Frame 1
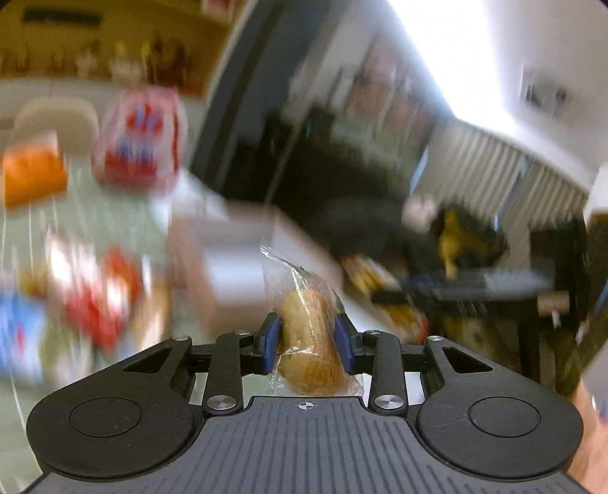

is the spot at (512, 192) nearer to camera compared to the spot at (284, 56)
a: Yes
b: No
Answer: b: No
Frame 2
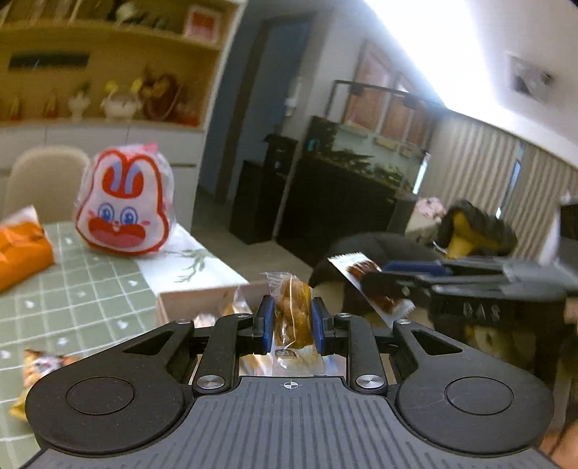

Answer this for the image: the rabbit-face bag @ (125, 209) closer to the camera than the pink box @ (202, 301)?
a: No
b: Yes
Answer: a: No
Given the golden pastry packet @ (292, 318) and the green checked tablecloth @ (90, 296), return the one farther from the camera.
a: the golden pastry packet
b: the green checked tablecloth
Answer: b: the green checked tablecloth
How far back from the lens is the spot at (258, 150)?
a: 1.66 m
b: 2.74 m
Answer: b: 2.74 m
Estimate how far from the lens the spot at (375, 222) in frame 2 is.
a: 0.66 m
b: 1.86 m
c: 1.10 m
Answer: b: 1.86 m
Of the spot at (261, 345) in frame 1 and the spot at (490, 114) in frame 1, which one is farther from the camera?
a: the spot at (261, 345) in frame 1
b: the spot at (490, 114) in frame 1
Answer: b: the spot at (490, 114) in frame 1
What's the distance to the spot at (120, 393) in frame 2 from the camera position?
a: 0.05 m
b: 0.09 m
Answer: a: 0.05 m
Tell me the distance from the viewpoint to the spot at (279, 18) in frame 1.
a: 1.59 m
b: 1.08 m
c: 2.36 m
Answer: c: 2.36 m
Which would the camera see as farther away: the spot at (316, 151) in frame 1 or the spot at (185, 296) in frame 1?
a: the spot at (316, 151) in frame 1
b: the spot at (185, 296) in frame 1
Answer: a: the spot at (316, 151) in frame 1
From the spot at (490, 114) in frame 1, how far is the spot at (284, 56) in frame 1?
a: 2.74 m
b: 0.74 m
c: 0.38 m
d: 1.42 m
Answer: a: 2.74 m
